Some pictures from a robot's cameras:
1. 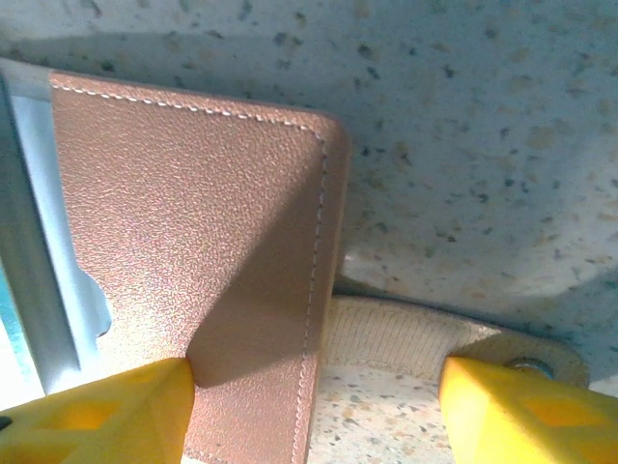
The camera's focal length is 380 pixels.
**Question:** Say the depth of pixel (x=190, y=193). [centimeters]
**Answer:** Somewhere near 7.4 cm.

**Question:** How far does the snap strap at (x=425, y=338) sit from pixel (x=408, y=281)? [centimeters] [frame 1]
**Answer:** Just about 1.5 cm.

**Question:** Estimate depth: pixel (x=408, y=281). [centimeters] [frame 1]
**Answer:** About 8.4 cm from the camera.

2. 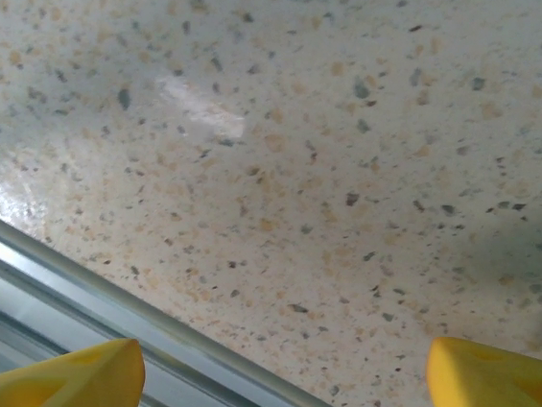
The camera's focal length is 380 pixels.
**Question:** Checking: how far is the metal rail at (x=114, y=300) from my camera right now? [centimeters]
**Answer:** Its depth is about 12.5 cm.

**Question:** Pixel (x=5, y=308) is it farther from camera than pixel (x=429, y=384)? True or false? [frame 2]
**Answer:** True.

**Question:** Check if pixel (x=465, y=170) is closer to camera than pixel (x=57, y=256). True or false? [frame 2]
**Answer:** True.

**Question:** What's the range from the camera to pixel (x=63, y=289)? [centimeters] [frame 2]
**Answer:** Roughly 13.1 cm.

